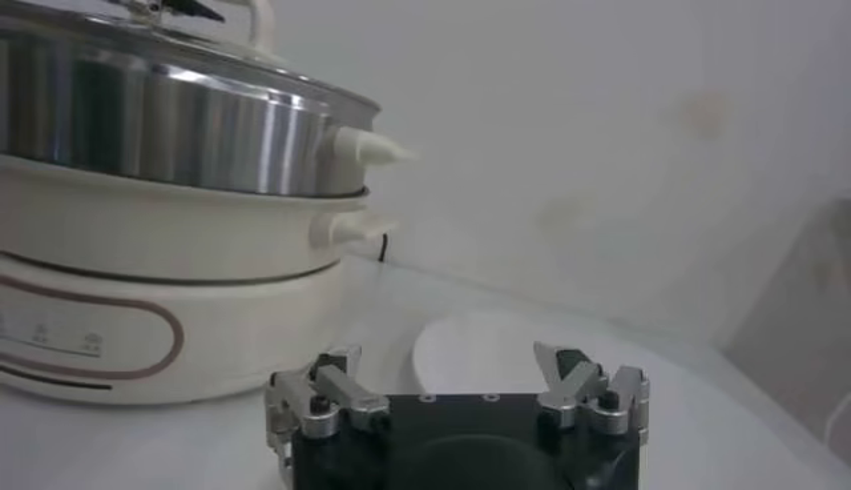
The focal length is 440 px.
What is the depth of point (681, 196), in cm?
63.0
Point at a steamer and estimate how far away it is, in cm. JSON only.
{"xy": [173, 135], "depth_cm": 23.5}
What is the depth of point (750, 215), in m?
0.620
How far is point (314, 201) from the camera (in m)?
0.291
